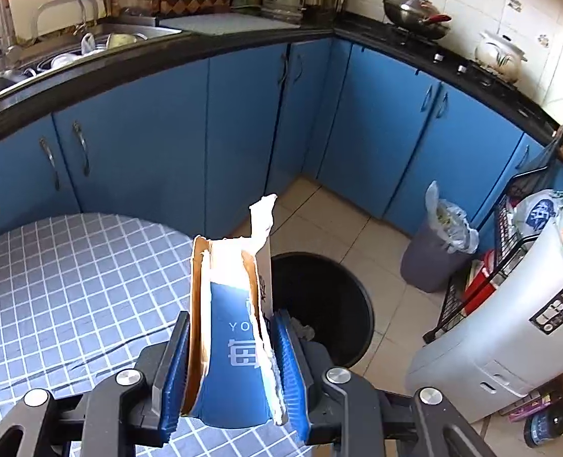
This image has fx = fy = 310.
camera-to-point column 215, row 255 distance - 0.131 m
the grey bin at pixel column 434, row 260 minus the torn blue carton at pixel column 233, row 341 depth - 1.013 m
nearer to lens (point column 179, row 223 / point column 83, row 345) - point column 83, row 345
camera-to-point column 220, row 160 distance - 0.887 m
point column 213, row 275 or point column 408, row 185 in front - point column 213, row 275
